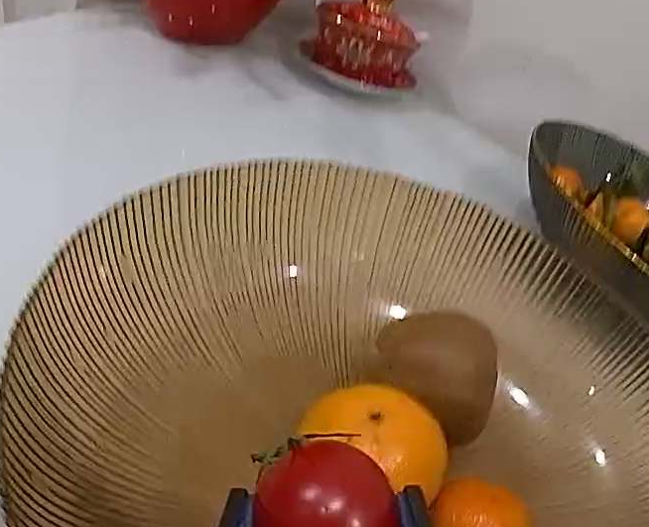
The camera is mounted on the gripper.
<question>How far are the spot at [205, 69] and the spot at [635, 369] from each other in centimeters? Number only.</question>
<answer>42.6</answer>
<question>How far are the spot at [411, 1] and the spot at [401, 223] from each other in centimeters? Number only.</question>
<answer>39.5</answer>
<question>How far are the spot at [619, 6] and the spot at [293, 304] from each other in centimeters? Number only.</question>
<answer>43.5</answer>
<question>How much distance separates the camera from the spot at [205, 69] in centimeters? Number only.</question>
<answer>52.4</answer>
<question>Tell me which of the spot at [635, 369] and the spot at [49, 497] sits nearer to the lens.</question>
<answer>spot at [49, 497]</answer>
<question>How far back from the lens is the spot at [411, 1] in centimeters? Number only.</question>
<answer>59.0</answer>
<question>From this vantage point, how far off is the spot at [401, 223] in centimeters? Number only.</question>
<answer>29.1</answer>
